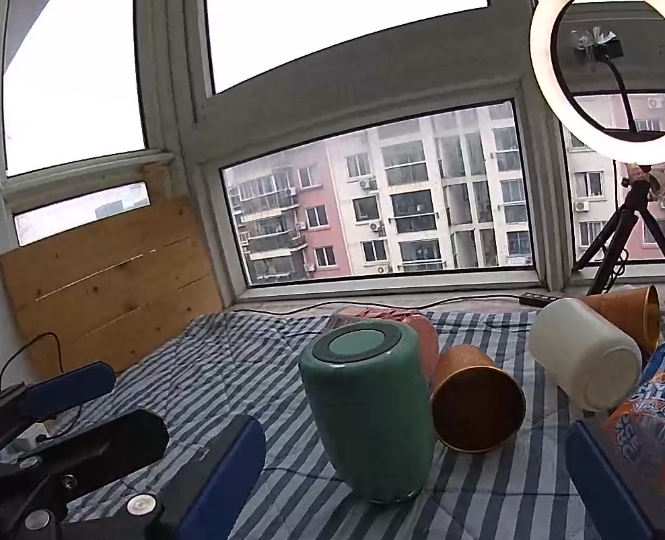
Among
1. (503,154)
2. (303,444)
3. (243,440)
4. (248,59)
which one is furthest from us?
(248,59)

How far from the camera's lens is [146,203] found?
0.812m

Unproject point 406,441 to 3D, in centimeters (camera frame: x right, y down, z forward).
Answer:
(4.2, 10.3, 23.1)

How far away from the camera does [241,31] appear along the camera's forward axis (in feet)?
2.484

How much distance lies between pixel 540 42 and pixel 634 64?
0.142 m

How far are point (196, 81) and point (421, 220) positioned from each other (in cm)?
57.6

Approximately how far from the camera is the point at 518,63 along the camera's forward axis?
19.99 inches

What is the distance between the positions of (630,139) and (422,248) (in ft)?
1.382

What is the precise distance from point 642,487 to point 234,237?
3.070 ft

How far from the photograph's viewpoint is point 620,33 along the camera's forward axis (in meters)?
0.398

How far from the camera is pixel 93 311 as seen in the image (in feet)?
2.137

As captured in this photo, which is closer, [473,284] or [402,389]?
[402,389]

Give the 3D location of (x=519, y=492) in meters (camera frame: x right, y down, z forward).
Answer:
(0.120, 0.148, 0.226)

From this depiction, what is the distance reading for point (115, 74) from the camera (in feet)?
2.584

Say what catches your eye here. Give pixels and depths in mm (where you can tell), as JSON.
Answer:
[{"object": "white jar", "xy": [585, 352], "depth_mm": 267}, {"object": "ring light", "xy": [624, 62]}, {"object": "soda bottle", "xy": [664, 411], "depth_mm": 173}, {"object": "orange cup", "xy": [474, 403], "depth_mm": 300}]

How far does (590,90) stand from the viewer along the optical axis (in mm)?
451

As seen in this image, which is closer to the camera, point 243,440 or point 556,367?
point 243,440

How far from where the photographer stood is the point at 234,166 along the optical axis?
90.0 cm
